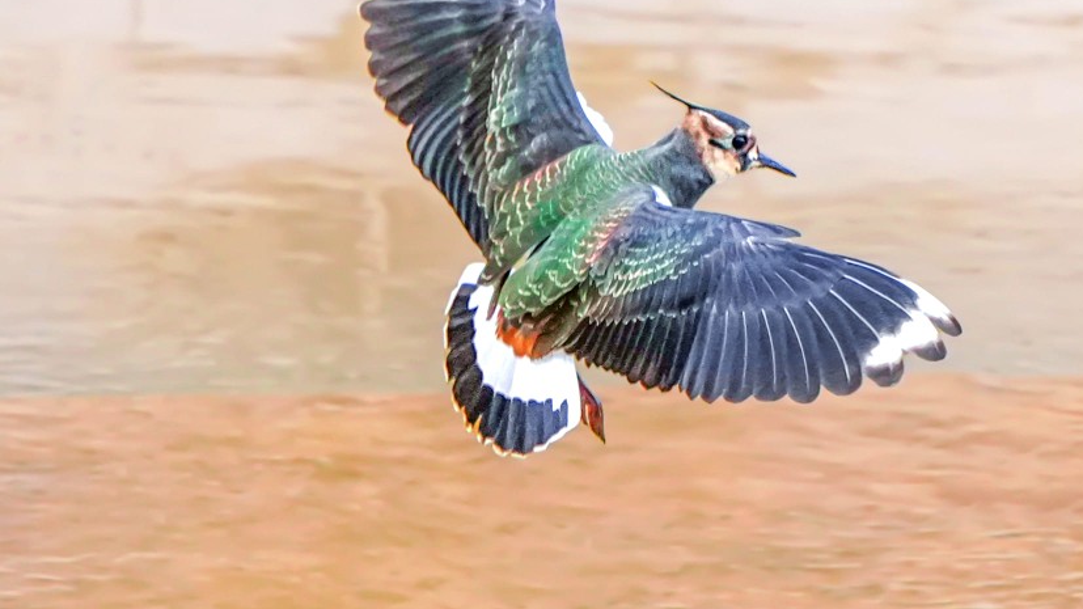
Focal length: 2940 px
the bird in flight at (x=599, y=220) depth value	194.8 centimetres
